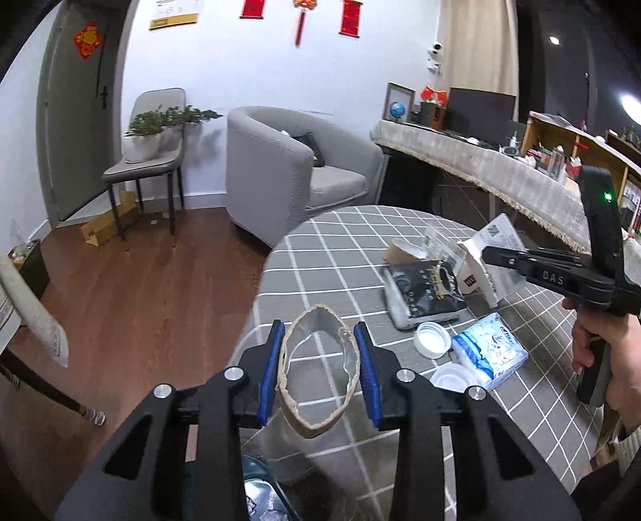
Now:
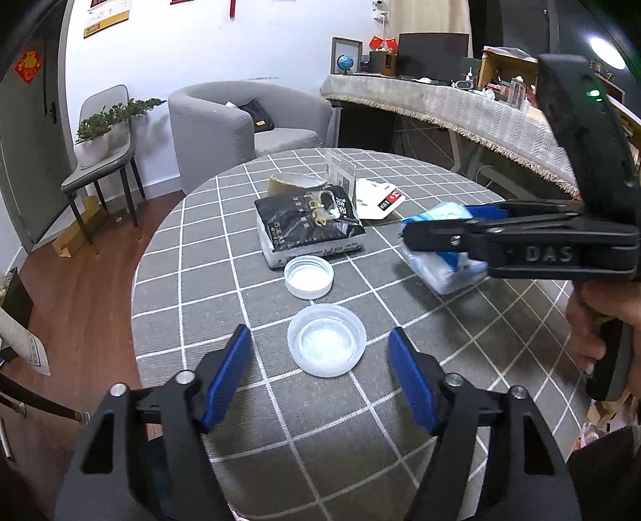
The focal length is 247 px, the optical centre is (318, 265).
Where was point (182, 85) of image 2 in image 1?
[240, 103]
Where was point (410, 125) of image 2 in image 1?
[451, 181]
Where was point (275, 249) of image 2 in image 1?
[410, 316]
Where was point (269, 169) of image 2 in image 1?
[361, 223]
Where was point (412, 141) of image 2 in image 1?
[451, 198]
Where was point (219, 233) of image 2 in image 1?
[339, 286]
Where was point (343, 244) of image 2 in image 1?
[452, 315]
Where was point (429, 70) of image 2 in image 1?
[474, 126]
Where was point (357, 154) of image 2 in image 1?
[428, 219]
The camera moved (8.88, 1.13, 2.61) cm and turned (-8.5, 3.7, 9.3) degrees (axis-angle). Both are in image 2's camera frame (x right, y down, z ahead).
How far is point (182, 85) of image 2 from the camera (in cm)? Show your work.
In image 1: (240, 103)
Lens distortion: too large to triangulate
Estimated depth ~ 97.6 cm
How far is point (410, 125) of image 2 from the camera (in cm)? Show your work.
In image 1: (451, 181)
Lens distortion: too large to triangulate
Estimated depth ~ 140.5 cm
